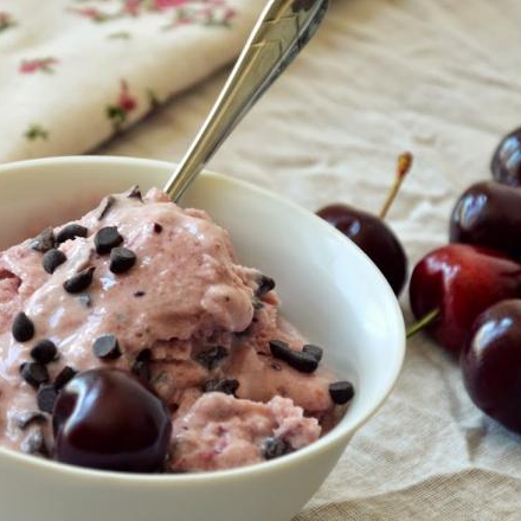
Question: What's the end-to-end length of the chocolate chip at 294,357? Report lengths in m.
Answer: 0.012 meters.

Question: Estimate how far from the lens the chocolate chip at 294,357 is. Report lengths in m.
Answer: 0.340 meters.

